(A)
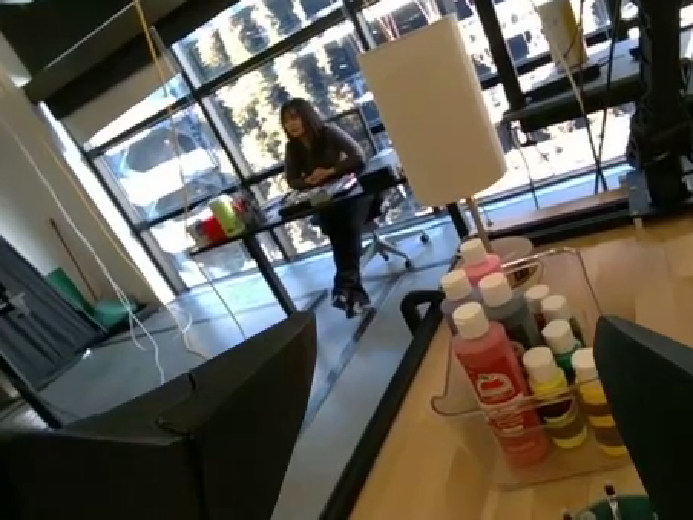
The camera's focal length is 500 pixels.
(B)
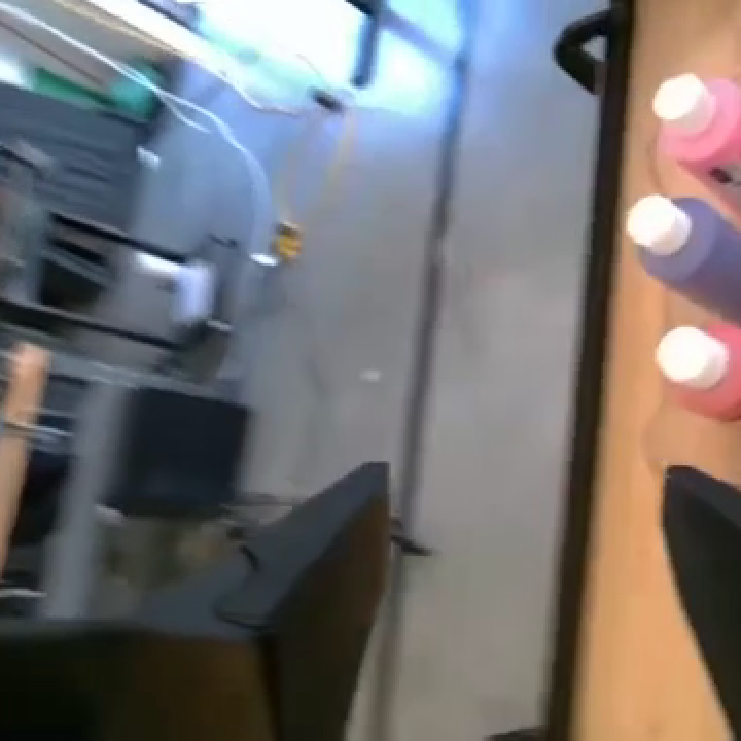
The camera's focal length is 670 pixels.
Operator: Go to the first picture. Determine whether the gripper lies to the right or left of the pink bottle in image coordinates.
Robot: left
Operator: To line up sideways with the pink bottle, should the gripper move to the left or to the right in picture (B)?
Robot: right
